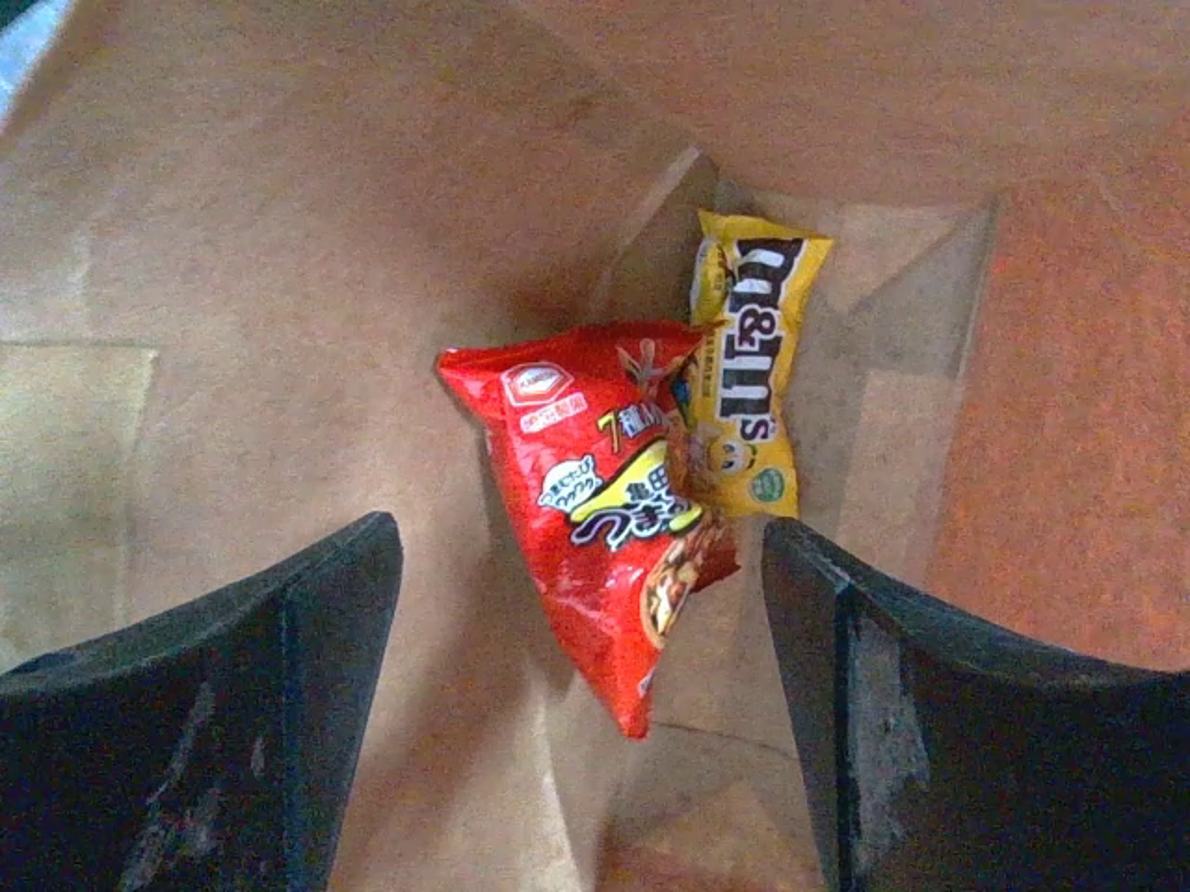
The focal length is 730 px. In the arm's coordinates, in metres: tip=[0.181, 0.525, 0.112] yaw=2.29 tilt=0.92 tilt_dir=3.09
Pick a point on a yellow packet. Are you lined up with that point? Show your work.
Yellow packet: pixel (757, 268)
Spot straight below the gripper: (441, 458)
Error right in the picture ≈ 0.134 m
Error up in the picture ≈ 0.046 m
Picture right, in the arm's axes = (cos(yaw), sin(yaw)) = (cos(2.29), sin(2.29)) = (-0.659, 0.752)
Picture up, in the arm's axes = (-sin(yaw), cos(yaw)) = (-0.752, -0.659)
Move = error right · picture right + error up · picture up = 0.134 · (-0.659, 0.752) + 0.046 · (-0.752, -0.659) = (-0.123, 0.070) m
Target = tip + move = (0.181, 0.525) + (-0.123, 0.070) = (0.058, 0.595) m
Distance to move = √((-0.123)² + 0.070²) = 0.142 m
Lined up (within 0.02 m)? 0.142 ≥ 0.02, so no
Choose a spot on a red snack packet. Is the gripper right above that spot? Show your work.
Red snack packet: pixel (577, 407)
Spot straight below the gripper: (441, 458)
Error right in the picture ≈ 0.039 m
Error up in the picture ≈ 0.010 m
Picture right, in the arm's axes = (cos(yaw), sin(yaw)) = (cos(2.29), sin(2.29)) = (-0.659, 0.752)
Picture up, in the arm's axes = (-sin(yaw), cos(yaw)) = (-0.752, -0.659)
Move = error right · picture right + error up · picture up = 0.039 · (-0.659, 0.752) + 0.010 · (-0.752, -0.659) = (-0.033, 0.023) m
Target = tip + move = (0.181, 0.525) + (-0.033, 0.023) = (0.148, 0.548) m
Distance to move = √((-0.033)² + 0.023²) = 0.040 m
Lined up (within 0.02 m)? 0.040 ≥ 0.02, so no
